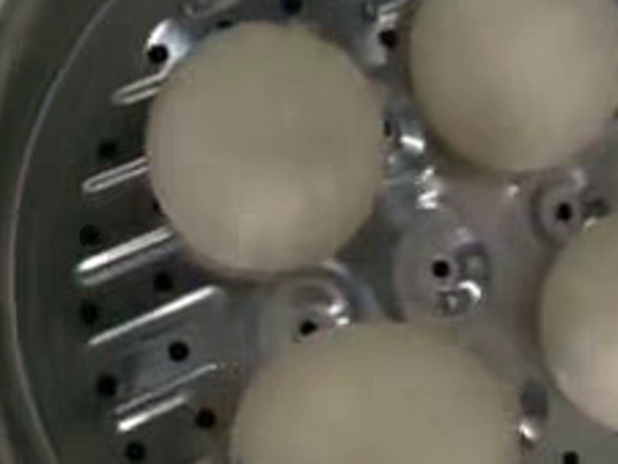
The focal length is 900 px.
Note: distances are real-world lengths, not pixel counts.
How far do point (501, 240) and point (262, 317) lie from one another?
0.088 m

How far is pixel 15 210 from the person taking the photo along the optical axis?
0.257 metres

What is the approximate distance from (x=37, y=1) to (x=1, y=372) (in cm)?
9.5

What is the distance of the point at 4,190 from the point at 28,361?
50 mm

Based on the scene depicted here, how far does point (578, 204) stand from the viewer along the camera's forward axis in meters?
0.318

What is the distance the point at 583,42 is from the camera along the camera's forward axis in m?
0.290

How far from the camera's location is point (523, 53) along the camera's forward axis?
0.953ft

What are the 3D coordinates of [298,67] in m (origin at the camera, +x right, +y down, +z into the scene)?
(-0.003, -0.049, 0.274)

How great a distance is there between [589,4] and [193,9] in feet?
0.429

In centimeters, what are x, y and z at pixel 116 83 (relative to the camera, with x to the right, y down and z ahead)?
(-6.2, -4.8, 29.8)

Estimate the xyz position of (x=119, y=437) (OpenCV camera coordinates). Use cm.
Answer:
(-6.0, 6.5, 28.3)

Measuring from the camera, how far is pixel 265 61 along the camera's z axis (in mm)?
273

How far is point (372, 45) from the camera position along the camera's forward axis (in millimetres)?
319

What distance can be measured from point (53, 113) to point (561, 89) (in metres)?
0.160

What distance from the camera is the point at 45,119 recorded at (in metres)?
0.273

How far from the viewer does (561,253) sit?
306 millimetres

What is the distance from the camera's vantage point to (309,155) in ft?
0.875
